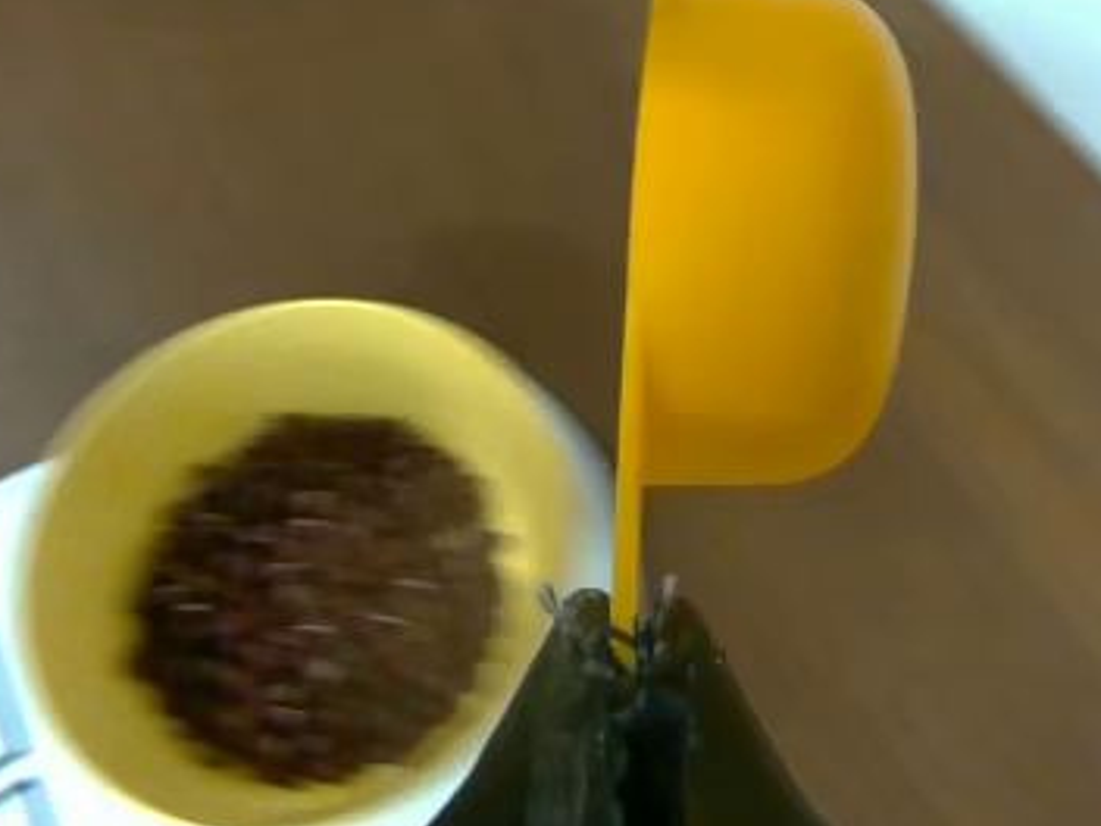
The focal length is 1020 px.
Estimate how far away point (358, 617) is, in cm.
24.9
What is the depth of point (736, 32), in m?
0.106
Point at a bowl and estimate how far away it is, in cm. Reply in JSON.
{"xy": [295, 564], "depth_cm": 25.4}
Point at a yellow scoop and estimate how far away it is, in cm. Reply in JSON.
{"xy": [755, 229], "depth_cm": 10.0}
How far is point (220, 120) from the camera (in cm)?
38.6
